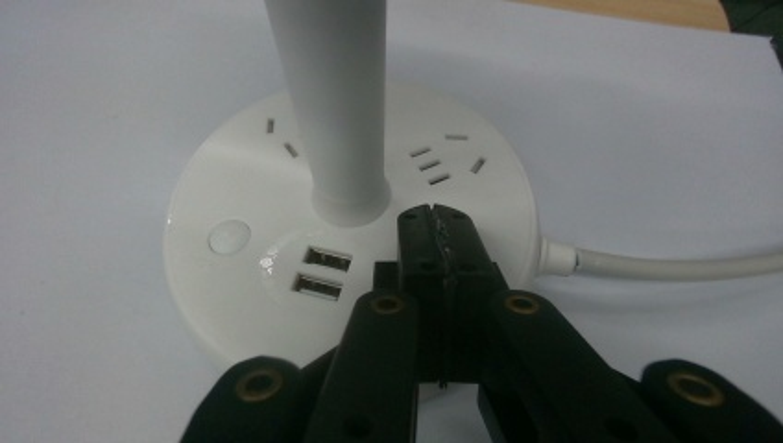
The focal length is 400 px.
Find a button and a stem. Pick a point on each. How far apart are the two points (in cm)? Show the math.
Button: pixel (228, 239), depth: about 11.9 cm
Stem: pixel (337, 102), depth: about 7.4 cm
Difference across the image: about 4.7 cm
Depth difference = 11.9 - 7.4 = 4.5 cm
Straight-line distance = sqrt(difference across the image^2 + depth difference^2) = sqrt(4.7^2 + 4.5^2) = 6.5 cm
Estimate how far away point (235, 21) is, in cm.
22.8
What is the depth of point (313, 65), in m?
0.078
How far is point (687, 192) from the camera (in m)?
0.168
